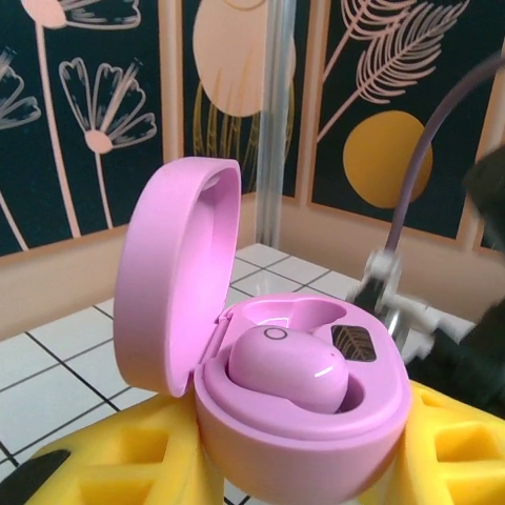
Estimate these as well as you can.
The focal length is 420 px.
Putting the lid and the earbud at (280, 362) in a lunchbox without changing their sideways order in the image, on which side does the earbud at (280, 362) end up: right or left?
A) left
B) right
B
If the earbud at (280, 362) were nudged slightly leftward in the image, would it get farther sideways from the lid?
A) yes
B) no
B
